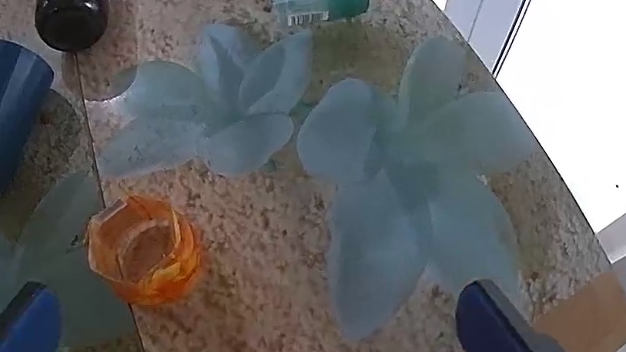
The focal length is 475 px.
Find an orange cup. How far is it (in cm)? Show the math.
Position in the image: (146, 250)
Endpoints: (106, 209), (186, 292)
Size in pixels = √((186 - 106)² + (292 - 209)²) = 115 px
True size ≈ 7.2 cm
Distance = focal length × true size / size in pixels = 475 × 7.2 / 115 = 29.7 cm
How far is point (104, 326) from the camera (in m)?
0.293
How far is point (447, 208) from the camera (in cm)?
31.1
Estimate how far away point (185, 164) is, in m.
0.346
